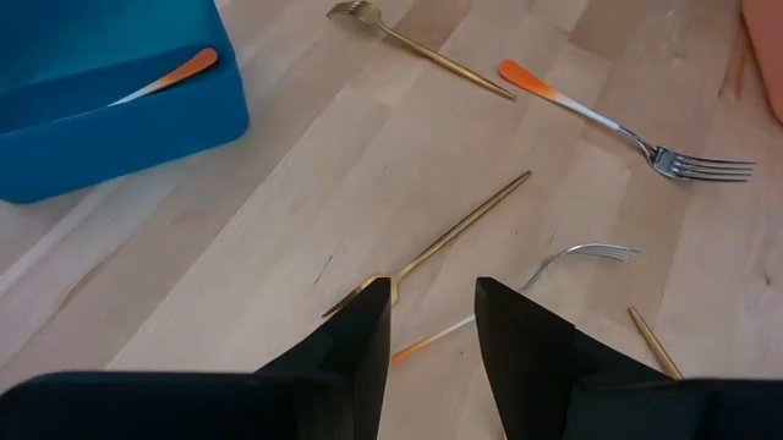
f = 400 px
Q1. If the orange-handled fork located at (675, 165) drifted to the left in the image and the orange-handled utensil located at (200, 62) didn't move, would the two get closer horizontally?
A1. yes

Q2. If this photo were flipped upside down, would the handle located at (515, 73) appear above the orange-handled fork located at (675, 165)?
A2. no

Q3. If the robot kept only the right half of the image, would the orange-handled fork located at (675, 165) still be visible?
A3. yes

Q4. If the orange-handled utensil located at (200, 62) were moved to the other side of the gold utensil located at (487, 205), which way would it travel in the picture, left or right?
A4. right

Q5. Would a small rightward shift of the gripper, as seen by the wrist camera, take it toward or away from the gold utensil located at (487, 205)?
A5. toward

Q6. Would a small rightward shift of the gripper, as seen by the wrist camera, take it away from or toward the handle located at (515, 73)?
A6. toward

